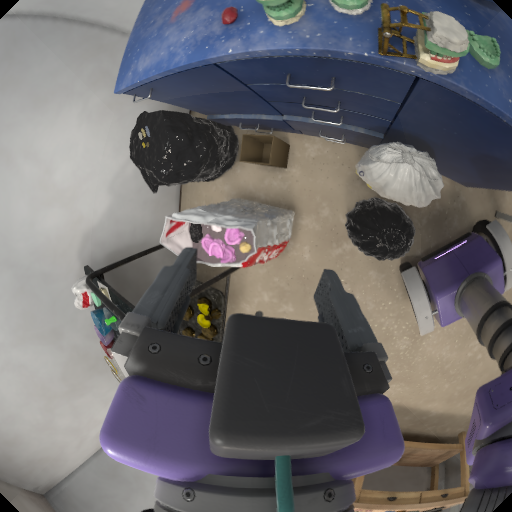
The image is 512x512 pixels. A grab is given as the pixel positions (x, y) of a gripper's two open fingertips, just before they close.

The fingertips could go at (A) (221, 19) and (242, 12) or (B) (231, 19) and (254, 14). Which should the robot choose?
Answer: A

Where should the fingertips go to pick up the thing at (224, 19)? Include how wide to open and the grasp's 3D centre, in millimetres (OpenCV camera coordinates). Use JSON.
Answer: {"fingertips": [[220, 20], [244, 12]], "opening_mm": 50, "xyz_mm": [-43, -424, 194]}

